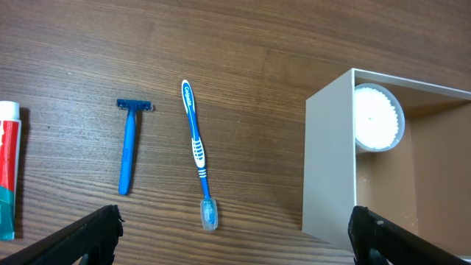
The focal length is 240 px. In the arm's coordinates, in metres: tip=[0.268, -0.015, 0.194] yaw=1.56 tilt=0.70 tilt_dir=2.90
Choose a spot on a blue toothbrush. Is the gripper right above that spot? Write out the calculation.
Blue toothbrush: at (208, 206)
Going straight down, the gripper lands at: (203, 197)
Offset right in the image ≈ 0.006 m
Offset up in the image ≈ -0.009 m
Image right, in the arm's axes = (cos(yaw), sin(yaw)) = (cos(1.56), sin(1.56)) = (0.011, 1.000)
Image up, in the arm's axes = (-sin(yaw), cos(yaw)) = (-1.000, 0.011)
Move = offset right × image right + offset up × image up = 0.006 × (0.011, 1.000) + (-0.009) × (-1.000, 0.011) = (0.009, 0.006) m
Goal = tip + move = (0.268, -0.015) + (0.009, 0.006) = (0.277, -0.009) m
Distance to move = √(0.009² + 0.006²) = 0.011 m
Lined up (within 0.02 m)? 0.011 < 0.02, so yes
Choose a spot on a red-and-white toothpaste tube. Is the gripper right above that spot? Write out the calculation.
Red-and-white toothpaste tube: at (10, 122)
Going straight down, the gripper lands at: (203, 197)
Offset right in the image ≈ -0.208 m
Offset up in the image ≈ 0.078 m
Image right, in the arm's axes = (cos(yaw), sin(yaw)) = (cos(1.56), sin(1.56)) = (0.011, 1.000)
Image up, in the arm's axes = (-sin(yaw), cos(yaw)) = (-1.000, 0.011)
Move = offset right × image right + offset up × image up = -0.208 × (0.011, 1.000) + 0.078 × (-1.000, 0.011) = (-0.080, -0.207) m
Goal = tip + move = (0.268, -0.015) + (-0.080, -0.207) = (0.188, -0.222) m
Distance to move = √((-0.080)² + (-0.207)²) = 0.222 m
Lined up (within 0.02 m)? 0.222 ≥ 0.02, so no
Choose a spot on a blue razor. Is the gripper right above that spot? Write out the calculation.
Blue razor: at (135, 106)
Going straight down, the gripper lands at: (203, 197)
Offset right in the image ≈ -0.086 m
Offset up in the image ≈ 0.107 m
Image right, in the arm's axes = (cos(yaw), sin(yaw)) = (cos(1.56), sin(1.56)) = (0.011, 1.000)
Image up, in the arm's axes = (-sin(yaw), cos(yaw)) = (-1.000, 0.011)
Move = offset right × image right + offset up × image up = -0.086 × (0.011, 1.000) + 0.107 × (-1.000, 0.011) = (-0.108, -0.085) m
Goal = tip + move = (0.268, -0.015) + (-0.108, -0.085) = (0.160, -0.100) m
Distance to move = √((-0.108)² + (-0.085)²) = 0.137 m
Lined up (within 0.02 m)? 0.137 ≥ 0.02, so no
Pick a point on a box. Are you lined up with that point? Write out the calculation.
Box: at (408, 181)
Going straight down, the gripper lands at: (203, 197)
Offset right in the image ≈ 0.307 m
Offset up in the image ≈ 0.022 m
Image right, in the arm's axes = (cos(yaw), sin(yaw)) = (cos(1.56), sin(1.56)) = (0.011, 1.000)
Image up, in the arm's axes = (-sin(yaw), cos(yaw)) = (-1.000, 0.011)
Move = offset right × image right + offset up × image up = 0.307 × (0.011, 1.000) + 0.022 × (-1.000, 0.011) = (-0.019, 0.307) m
Goal = tip + move = (0.268, -0.015) + (-0.019, 0.307) = (0.249, 0.292) m
Distance to move = √((-0.019)² + 0.307²) = 0.308 m
Lined up (within 0.02 m)? 0.308 ≥ 0.02, so no
